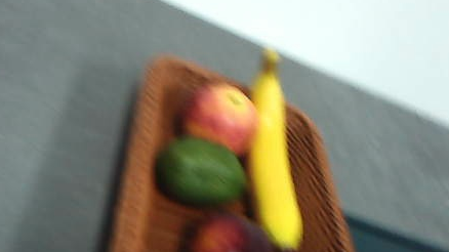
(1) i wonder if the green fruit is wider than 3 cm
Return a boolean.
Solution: true
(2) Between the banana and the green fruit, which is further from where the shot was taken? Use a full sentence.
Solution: In terms of distance to the camera, between the green fruit and the banana the larger belongs to the banana.
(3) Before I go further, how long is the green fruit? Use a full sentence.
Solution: The length of the green fruit is about 7.8 cm.
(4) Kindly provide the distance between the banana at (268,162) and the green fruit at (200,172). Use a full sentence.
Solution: In the real scene, the banana at (268,162) and the green fruit at (200,172) are separated by 8.9 cm, point to point.
